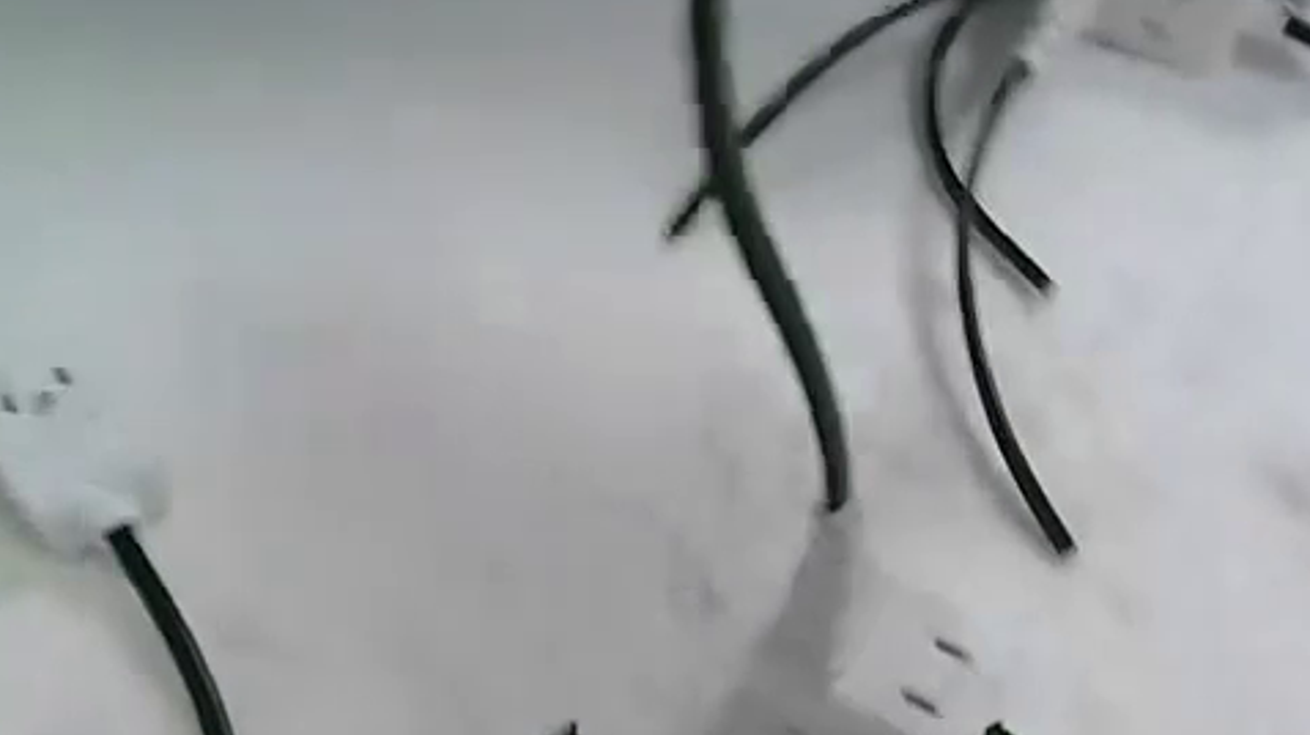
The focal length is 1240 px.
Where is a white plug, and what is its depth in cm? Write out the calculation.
Position in the image: (67, 467)
Endpoints: (3, 490), (105, 406)
Apparent size = sqrt((105 - 3)^2 + (490 - 406)^2) = 132 px
True size ≈ 2.5 cm
Distance from the camera = focal length * true size / apparent size = 1240 * 2.5 / 132 = 23.5 cm
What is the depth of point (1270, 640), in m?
0.229
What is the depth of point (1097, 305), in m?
0.258
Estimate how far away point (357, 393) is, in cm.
25.6
